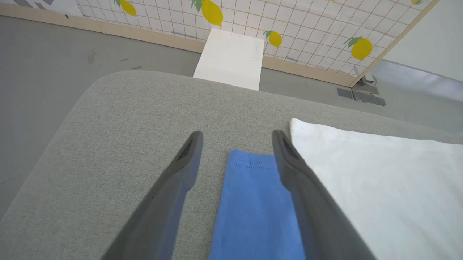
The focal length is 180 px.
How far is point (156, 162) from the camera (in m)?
0.23
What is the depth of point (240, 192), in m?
0.22
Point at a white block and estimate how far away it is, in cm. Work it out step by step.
Pixel: (231, 57)
Endpoints: (202, 52), (261, 64)
Apparent size = √((261 − 202)² + (64 − 52)²) = 60 px
Real size ≈ 22.3 cm
Depth = focal length × real size ÷ apparent size = 180 × 22.3 ÷ 60 = 66.9 cm
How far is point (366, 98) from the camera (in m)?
0.83
